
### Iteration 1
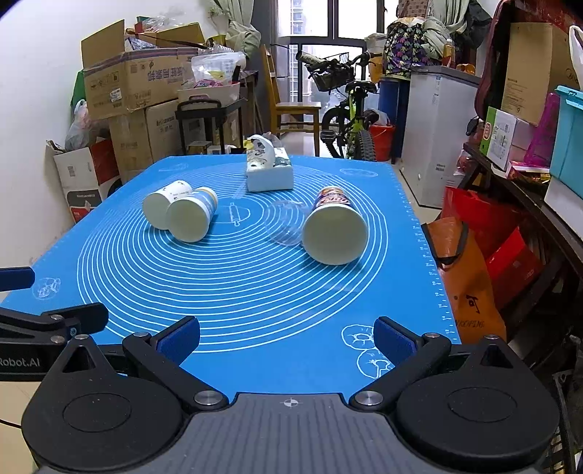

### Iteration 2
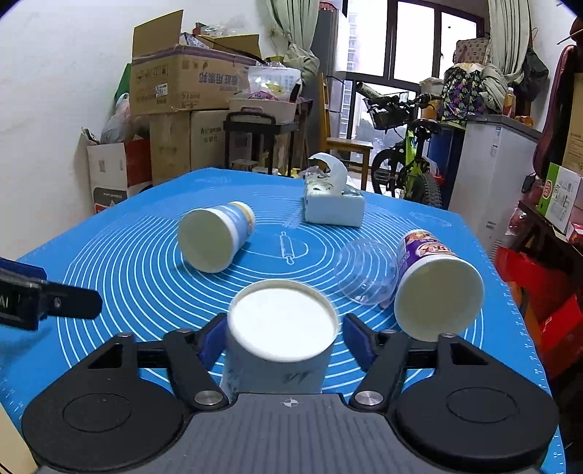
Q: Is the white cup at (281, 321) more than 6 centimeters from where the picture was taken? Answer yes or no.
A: yes
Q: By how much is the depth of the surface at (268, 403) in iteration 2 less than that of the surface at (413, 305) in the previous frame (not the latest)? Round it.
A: 23 centimeters
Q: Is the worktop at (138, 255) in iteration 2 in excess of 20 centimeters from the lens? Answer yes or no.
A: yes
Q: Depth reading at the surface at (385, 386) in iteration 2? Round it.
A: 6 centimeters
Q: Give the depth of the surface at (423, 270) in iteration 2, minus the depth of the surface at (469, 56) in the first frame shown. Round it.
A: -102 centimeters
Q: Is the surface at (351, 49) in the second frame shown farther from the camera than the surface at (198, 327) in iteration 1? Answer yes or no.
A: yes
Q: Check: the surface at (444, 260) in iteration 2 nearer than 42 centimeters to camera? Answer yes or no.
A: yes
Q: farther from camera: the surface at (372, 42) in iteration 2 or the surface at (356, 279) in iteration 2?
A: the surface at (372, 42) in iteration 2
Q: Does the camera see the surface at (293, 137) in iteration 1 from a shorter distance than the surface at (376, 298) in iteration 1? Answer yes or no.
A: no
